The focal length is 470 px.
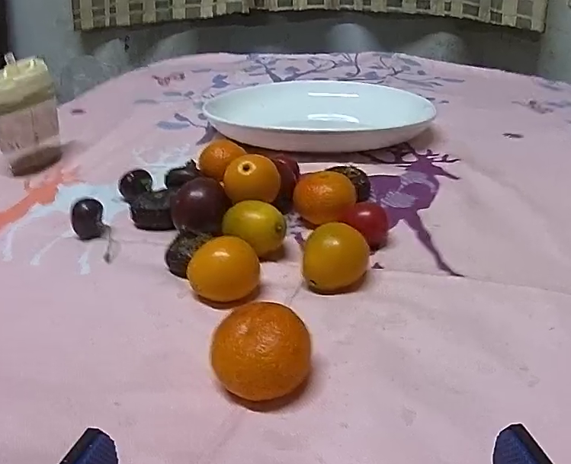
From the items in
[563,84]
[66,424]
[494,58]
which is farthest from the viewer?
[494,58]

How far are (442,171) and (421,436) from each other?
292 mm

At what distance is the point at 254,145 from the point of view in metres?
0.45

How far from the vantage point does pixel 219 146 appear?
376 millimetres

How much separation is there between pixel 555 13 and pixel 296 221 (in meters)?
1.21

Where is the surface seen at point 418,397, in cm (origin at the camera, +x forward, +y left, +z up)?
(18.7, -5.7, -7.0)

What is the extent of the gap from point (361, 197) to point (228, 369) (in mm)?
204

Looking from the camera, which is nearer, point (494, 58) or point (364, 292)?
point (364, 292)

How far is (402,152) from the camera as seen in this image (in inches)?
17.72

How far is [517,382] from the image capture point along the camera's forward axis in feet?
0.62

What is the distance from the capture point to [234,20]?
133.2 cm

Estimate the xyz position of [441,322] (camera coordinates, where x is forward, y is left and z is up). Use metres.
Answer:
(0.231, -0.081, -0.046)

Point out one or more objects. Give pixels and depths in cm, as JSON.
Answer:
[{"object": "lidded jar", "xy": [25, 120], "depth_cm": 44.5}, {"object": "lone orange", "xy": [259, 351], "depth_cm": 18.3}, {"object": "white plate", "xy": [319, 114], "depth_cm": 56.6}]

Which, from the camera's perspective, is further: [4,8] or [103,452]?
[4,8]

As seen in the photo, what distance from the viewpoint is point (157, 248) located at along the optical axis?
0.31 metres

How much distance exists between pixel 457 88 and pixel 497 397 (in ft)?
2.09

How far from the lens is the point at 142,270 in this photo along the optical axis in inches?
11.33

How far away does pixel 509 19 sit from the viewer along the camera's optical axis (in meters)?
1.03
